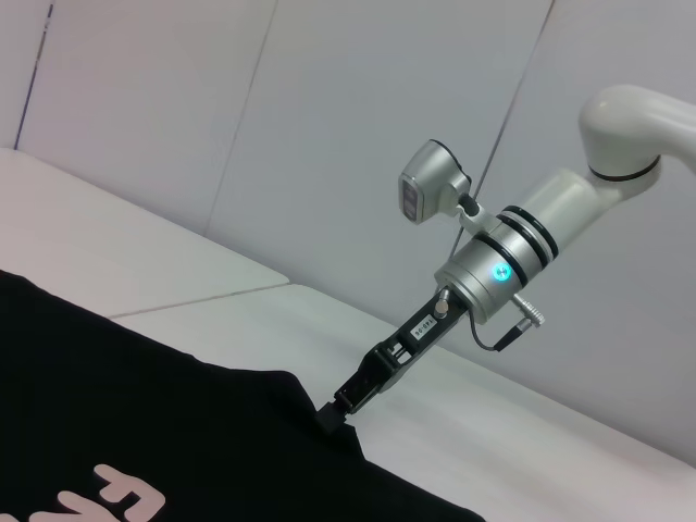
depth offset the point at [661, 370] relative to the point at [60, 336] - 25.5 centimeters
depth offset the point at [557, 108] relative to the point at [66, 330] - 24.9 centimeters
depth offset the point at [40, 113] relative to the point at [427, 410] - 40.1 centimeters
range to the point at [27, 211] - 79.6 centimeters
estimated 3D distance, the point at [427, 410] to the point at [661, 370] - 31.2 centimeters
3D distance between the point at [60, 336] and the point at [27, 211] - 34.4 centimeters
